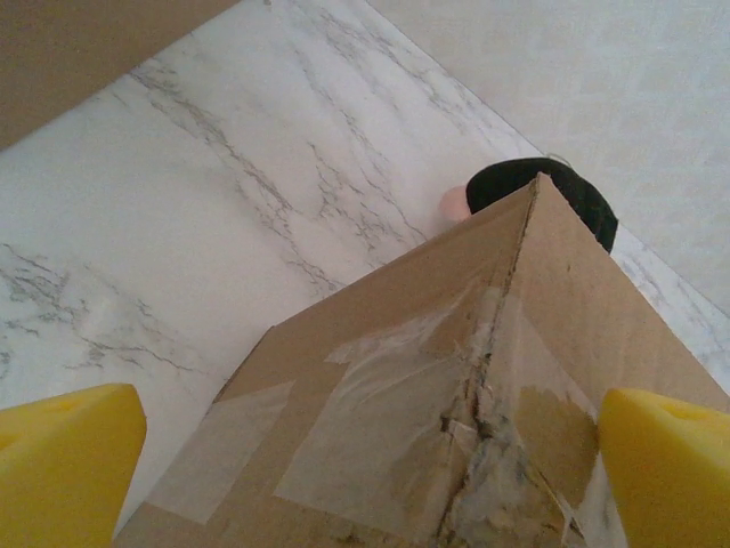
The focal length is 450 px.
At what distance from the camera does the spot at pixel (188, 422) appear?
~0.196 m
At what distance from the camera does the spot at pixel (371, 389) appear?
~0.105 m
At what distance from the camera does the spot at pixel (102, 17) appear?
~0.175 m
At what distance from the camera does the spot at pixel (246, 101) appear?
~0.274 m
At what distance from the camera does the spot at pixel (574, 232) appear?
~0.114 m
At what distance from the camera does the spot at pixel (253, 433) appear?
~0.142 m
